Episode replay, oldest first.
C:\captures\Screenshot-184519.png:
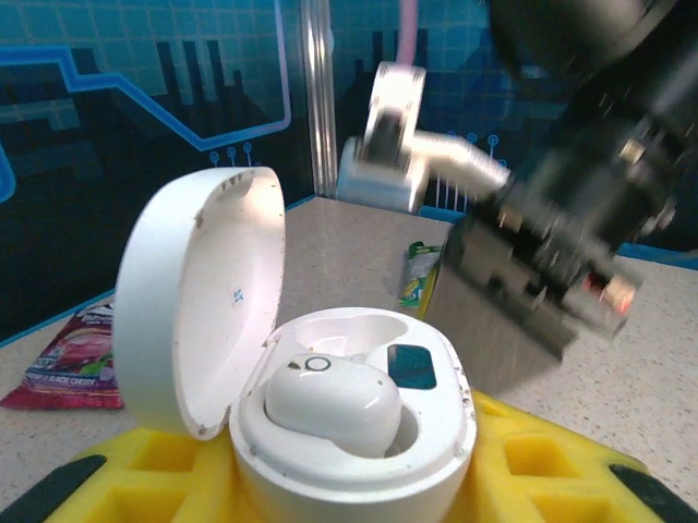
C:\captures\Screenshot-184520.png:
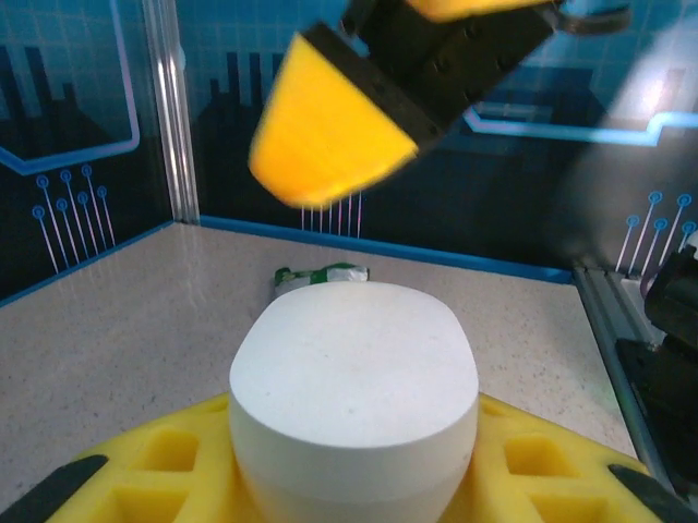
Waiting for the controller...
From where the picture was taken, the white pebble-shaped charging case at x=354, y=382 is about 5.9 centimeters away.
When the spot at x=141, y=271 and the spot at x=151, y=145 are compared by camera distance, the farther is the spot at x=151, y=145.
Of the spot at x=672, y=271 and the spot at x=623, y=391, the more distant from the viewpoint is the spot at x=623, y=391.
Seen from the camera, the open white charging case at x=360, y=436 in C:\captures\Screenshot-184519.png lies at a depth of 5.8 centimeters.
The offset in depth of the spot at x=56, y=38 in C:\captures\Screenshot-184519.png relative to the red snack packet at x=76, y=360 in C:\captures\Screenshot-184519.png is 9.6 centimeters.
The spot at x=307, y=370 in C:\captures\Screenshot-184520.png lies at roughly 6.1 centimeters from the camera.
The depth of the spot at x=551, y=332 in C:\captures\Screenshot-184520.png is 51.0 centimeters.
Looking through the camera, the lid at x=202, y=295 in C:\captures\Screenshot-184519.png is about 6.6 centimeters away.
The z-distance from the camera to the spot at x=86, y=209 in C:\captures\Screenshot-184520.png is 66.2 centimeters.
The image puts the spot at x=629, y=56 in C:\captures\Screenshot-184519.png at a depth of 16.8 centimeters.
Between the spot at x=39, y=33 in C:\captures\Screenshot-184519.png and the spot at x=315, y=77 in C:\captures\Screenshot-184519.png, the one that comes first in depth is the spot at x=39, y=33 in C:\captures\Screenshot-184519.png.
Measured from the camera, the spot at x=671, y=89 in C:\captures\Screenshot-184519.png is 15.8 centimeters away.
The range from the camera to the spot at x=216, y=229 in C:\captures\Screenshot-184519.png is 7.1 centimeters.
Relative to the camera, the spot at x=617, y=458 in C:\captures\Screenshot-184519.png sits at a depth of 6.1 centimeters.
